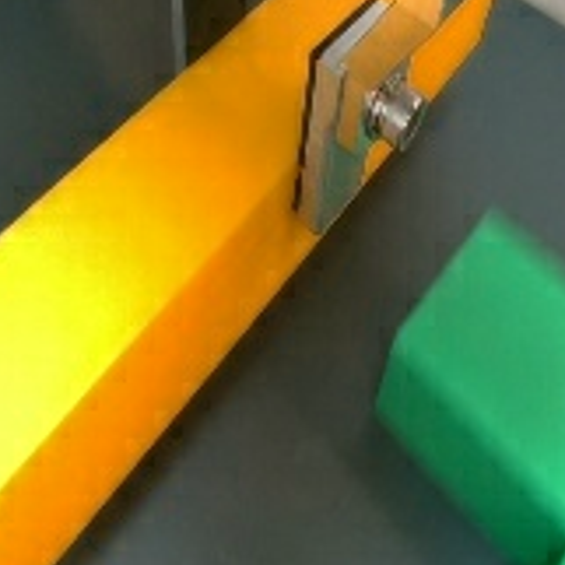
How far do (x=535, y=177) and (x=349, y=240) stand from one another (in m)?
0.075

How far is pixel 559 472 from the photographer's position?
131 mm

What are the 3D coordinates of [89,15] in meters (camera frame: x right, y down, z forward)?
(-0.064, -0.066, 0.173)

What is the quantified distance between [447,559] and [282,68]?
0.106 metres

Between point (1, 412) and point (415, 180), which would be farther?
point (415, 180)

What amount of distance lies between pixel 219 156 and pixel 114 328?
40mm

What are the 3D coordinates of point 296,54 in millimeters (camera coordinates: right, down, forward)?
(4, -46, 145)

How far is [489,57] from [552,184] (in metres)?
0.056

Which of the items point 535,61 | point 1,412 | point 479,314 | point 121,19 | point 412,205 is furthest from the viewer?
point 535,61

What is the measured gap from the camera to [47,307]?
0.106 meters

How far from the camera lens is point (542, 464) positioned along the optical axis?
0.131 m

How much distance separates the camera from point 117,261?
112mm

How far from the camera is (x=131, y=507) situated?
0.496 ft

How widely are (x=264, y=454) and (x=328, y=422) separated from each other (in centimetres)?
2.0

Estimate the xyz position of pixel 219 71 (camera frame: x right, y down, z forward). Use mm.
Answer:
(-16, -41, 139)

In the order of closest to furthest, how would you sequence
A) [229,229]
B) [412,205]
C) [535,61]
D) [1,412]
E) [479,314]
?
[1,412], [229,229], [479,314], [412,205], [535,61]

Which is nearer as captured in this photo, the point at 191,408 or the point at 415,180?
the point at 191,408

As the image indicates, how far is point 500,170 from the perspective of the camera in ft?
0.699

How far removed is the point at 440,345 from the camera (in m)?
0.144

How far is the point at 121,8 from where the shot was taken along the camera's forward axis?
0.589 feet

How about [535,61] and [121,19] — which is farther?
[535,61]

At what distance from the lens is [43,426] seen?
0.096 meters

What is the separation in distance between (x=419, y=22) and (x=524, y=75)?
0.154m
